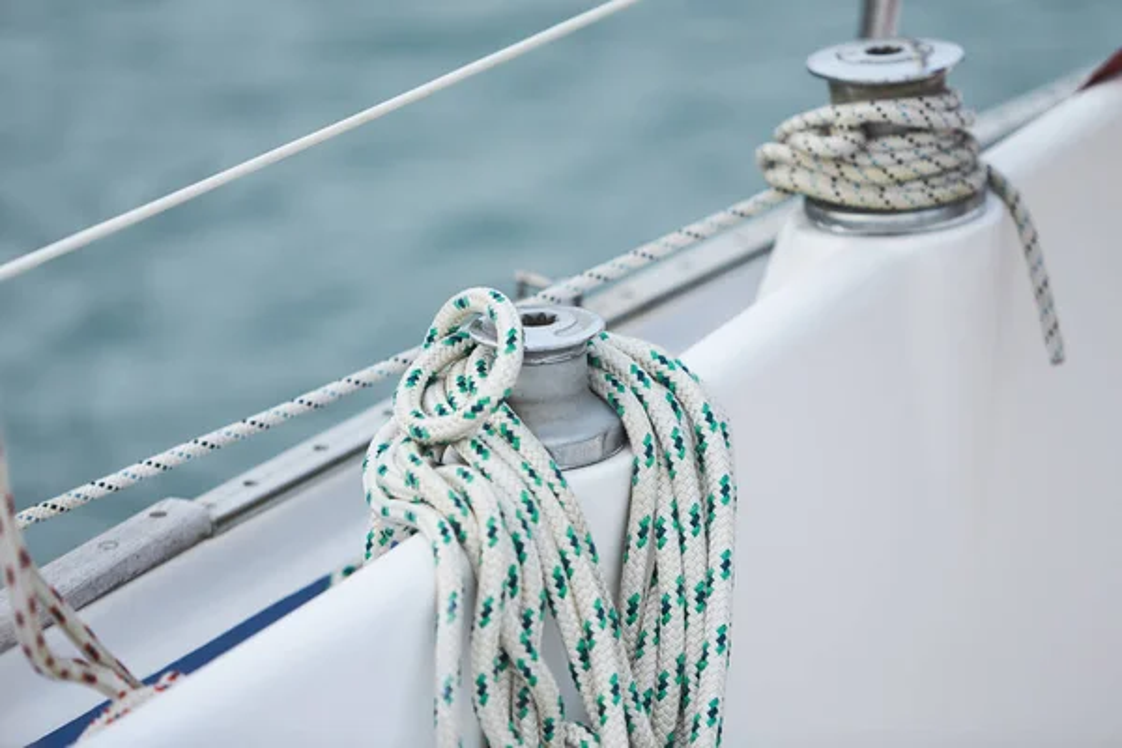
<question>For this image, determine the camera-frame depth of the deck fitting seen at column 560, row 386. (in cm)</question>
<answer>178.2 cm</answer>
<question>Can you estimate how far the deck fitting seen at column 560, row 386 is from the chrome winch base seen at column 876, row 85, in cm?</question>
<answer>53.5 cm</answer>
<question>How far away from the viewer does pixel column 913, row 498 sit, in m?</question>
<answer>2.171 m</answer>
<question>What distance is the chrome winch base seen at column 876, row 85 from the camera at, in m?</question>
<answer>2.157 m</answer>
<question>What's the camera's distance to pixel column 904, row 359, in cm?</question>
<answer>214.0 cm</answer>
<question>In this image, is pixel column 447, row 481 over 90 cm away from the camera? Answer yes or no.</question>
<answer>yes</answer>
